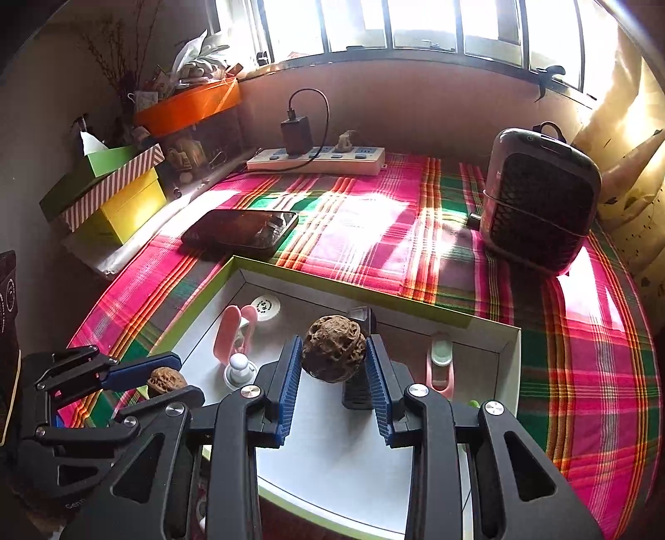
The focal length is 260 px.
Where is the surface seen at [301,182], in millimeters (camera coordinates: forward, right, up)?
(398, -47, 158)

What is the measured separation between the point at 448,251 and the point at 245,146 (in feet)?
1.953

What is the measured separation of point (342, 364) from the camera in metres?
0.105

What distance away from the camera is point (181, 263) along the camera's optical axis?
0.290 metres

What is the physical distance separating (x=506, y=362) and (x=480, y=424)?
0.353 feet

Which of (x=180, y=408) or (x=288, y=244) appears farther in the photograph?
(x=288, y=244)

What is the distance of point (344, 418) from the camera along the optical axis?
149 mm

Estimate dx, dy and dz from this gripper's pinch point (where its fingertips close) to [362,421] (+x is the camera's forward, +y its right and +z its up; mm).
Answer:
(17, 19, -56)

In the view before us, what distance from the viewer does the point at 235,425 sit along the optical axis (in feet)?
0.202

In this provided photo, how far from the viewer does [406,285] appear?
0.220 m

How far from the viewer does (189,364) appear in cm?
18.6

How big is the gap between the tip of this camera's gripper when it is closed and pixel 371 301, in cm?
6.3

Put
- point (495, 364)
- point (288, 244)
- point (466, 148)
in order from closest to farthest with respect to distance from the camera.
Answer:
point (495, 364)
point (288, 244)
point (466, 148)

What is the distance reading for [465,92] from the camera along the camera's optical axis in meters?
0.336

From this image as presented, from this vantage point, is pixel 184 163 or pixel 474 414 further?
pixel 184 163

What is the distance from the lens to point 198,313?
195 millimetres

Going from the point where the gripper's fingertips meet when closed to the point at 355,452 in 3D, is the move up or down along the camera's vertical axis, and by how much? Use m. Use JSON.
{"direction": "down", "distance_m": 0.072}

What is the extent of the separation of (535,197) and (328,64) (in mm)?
489

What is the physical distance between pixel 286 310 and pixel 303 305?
0.049ft

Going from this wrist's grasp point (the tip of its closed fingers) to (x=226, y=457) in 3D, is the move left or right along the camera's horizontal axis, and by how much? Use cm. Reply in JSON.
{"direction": "left", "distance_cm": 2.8}

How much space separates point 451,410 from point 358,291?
0.121 m

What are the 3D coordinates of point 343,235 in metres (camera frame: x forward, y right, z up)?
(0.277, 0.014, 0.047)

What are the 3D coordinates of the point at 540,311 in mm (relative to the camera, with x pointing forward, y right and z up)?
(177, 195, -31)

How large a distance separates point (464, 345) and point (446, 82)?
471 millimetres

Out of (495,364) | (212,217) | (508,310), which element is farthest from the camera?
(212,217)

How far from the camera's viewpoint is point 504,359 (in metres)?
0.144

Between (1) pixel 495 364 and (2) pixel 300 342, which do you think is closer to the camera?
(2) pixel 300 342
